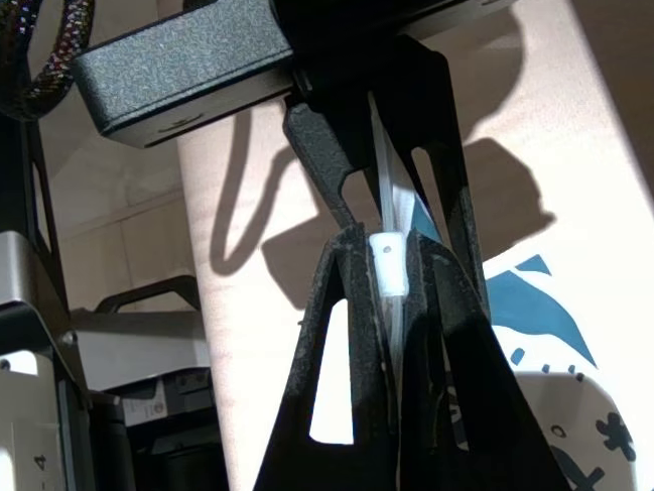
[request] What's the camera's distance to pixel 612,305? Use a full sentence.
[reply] The range from the camera to pixel 612,305 is 264 millimetres.
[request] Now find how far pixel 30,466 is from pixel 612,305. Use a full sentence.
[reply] In the real scene, pixel 612,305 and pixel 30,466 are separated by 336 millimetres, point to point.
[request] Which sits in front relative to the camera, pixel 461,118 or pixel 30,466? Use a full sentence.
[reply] Between pixel 461,118 and pixel 30,466, the lens is nearest to pixel 461,118.
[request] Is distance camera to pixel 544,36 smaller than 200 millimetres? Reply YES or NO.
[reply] NO
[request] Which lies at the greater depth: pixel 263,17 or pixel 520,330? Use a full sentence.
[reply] As for pixel 263,17 and pixel 520,330, the farther away is pixel 520,330.
